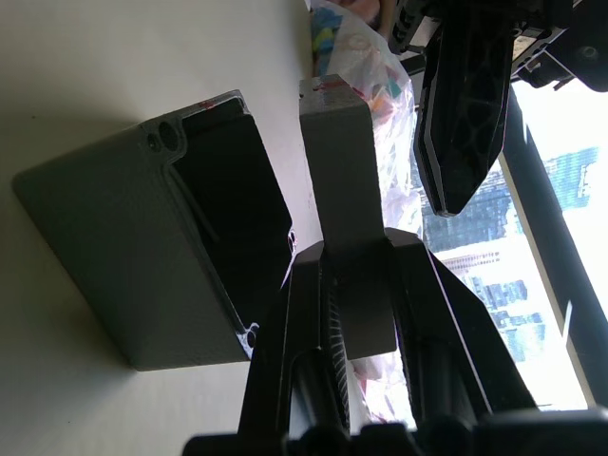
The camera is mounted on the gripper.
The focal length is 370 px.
Prompt: What's the distance to the lid at pixel column 342, row 181 from the camera position, in centimeters? Round it.
Response: 8 cm

Prompt: The lid at pixel column 342, row 181 and the surface at column 135, row 316: distance, in centimeters? Round it.
Response: 8 cm

Prompt: camera to the surface at column 146, row 316 distance pls
[centimeters] Round it.
Response: 11 cm

Prompt: Hey, which is nearer the camera, the surface at column 529, row 66 or the surface at column 100, row 259?
Response: The surface at column 100, row 259

